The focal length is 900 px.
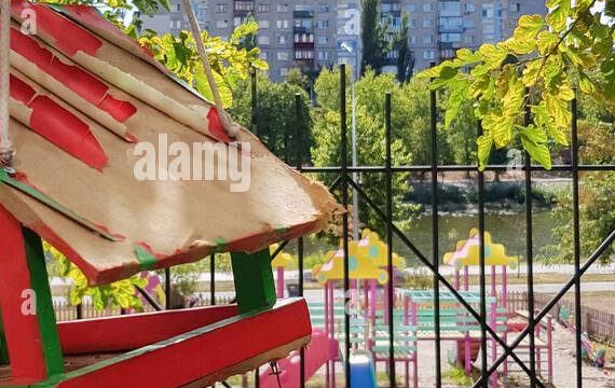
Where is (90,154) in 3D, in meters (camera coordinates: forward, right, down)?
(1.29, -0.32, -0.06)

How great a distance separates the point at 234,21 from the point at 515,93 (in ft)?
191

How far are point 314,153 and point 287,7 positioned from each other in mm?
51551

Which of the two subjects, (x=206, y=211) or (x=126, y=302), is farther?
(x=126, y=302)

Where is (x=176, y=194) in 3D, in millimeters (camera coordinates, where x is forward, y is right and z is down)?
(1301, -192, 1)

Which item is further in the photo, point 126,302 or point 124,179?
point 126,302

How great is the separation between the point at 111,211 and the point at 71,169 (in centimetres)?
11

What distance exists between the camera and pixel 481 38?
64.4m

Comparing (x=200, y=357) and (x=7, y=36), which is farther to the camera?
(x=200, y=357)

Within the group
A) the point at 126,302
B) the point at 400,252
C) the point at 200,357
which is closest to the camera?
the point at 200,357

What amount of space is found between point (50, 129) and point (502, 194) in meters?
35.7

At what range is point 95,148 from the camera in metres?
1.32

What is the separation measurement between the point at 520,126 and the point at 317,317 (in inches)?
498

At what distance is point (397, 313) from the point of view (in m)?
16.2

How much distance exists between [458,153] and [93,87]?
1434 inches

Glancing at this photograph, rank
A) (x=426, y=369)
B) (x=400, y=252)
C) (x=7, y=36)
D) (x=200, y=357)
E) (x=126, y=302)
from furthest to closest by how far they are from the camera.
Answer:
(x=400, y=252) > (x=426, y=369) > (x=126, y=302) > (x=200, y=357) > (x=7, y=36)

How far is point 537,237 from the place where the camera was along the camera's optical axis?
3671cm

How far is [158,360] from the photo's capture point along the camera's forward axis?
1.28 metres

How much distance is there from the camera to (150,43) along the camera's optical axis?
3516 millimetres

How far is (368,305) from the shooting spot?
460 inches

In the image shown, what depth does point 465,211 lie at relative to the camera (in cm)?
4126

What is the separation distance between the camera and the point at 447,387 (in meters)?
13.1

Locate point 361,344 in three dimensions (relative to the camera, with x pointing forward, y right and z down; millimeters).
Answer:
(12958, 754, 2150)
